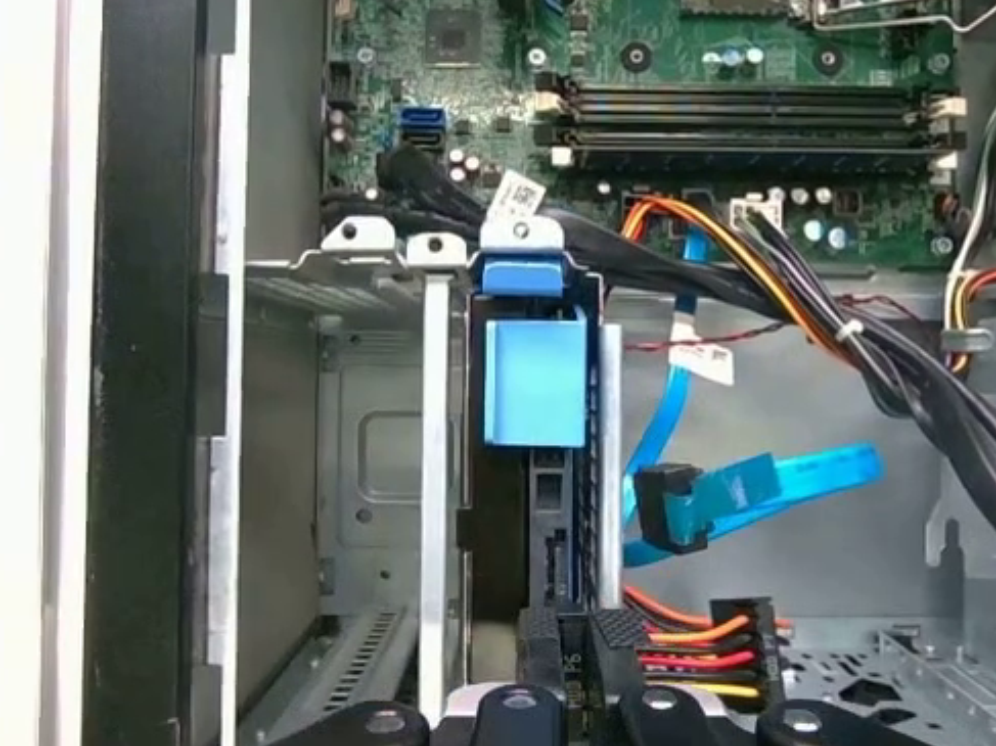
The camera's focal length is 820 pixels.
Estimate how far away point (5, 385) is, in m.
0.33
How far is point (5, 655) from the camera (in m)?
0.33
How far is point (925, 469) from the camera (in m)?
0.32
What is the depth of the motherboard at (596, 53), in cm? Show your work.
Real size ≈ 24.2 cm
Edges: (332, 53), (954, 53)
Size in pixels = 954 − 332 = 622 px
Depth = focal length × real size ÷ size in pixels = 820 × 24.2 ÷ 622 = 31.9 cm
